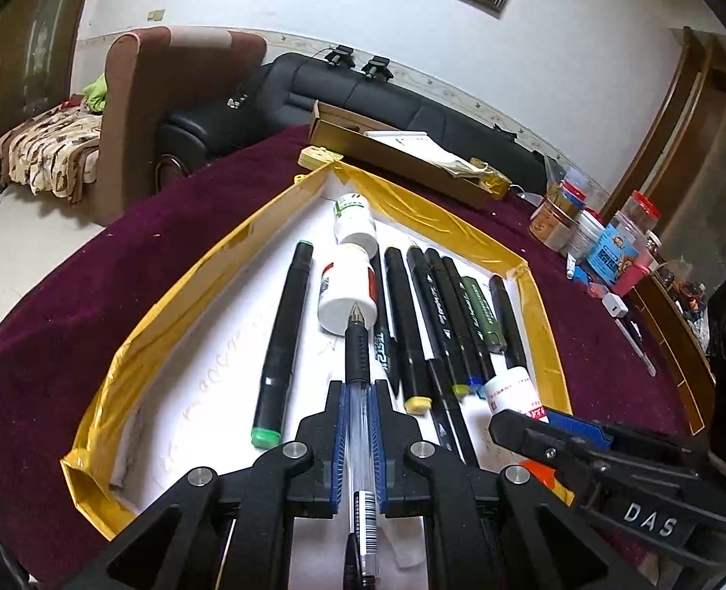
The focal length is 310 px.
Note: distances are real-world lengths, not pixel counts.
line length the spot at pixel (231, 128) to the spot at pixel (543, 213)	119.7 cm
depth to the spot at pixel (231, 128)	108.9 cm
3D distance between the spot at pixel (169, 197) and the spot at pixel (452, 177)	38.1 cm
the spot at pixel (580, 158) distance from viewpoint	144.1 cm
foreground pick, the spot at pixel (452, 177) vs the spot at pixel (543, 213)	The spot at pixel (452, 177)
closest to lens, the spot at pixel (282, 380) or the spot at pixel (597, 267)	The spot at pixel (282, 380)
